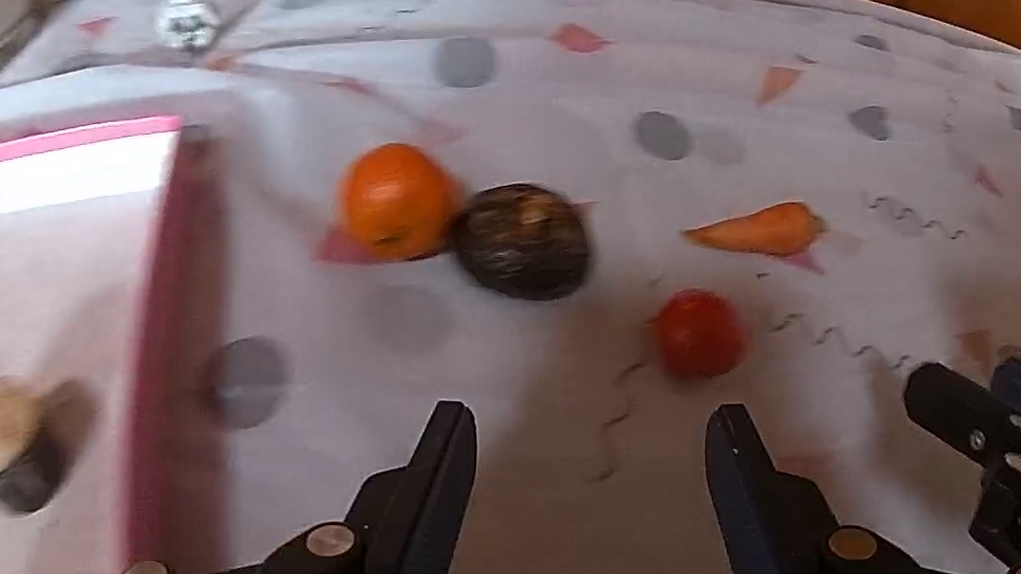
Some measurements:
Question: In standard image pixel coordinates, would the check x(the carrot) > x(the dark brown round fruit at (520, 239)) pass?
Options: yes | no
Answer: yes

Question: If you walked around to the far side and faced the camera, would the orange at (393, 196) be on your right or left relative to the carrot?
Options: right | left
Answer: right

